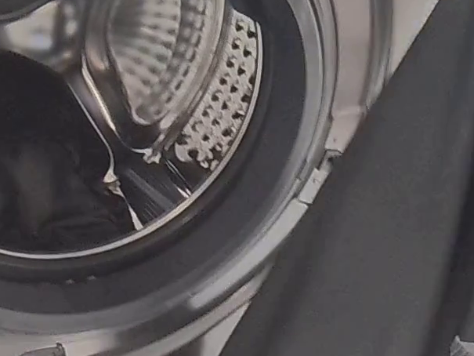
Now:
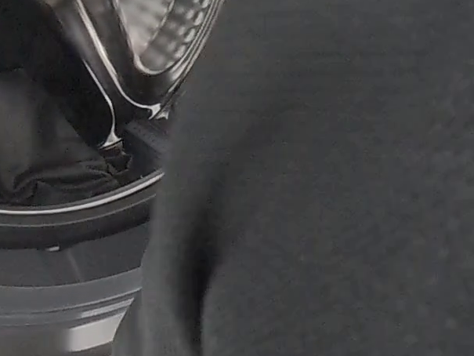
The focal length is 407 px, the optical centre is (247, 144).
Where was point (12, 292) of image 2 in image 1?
[48, 317]
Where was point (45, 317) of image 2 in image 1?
[69, 333]
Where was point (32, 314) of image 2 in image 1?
[60, 331]
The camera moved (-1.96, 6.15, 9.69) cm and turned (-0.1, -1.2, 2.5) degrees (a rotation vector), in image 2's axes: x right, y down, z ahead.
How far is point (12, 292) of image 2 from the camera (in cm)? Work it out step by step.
In image 1: (48, 317)
Lens distortion: too large to triangulate
Estimated depth ~ 18.2 cm
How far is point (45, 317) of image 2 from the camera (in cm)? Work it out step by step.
In image 1: (69, 333)
Lens distortion: too large to triangulate
Estimated depth ~ 19.8 cm
